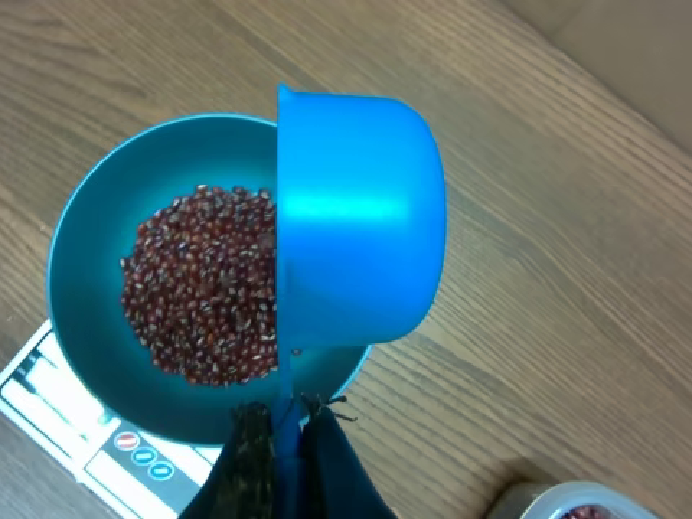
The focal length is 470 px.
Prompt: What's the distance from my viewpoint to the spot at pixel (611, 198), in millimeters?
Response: Looks like 392mm.

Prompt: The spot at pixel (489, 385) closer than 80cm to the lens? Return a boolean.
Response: True

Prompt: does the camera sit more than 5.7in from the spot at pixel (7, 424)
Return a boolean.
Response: True

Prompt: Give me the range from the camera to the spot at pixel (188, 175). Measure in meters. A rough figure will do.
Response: Looks like 0.27m.

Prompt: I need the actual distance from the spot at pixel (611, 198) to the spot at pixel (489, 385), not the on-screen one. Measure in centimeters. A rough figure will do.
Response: Just about 18cm.

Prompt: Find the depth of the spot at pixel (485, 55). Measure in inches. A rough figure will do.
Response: About 15in from the camera.

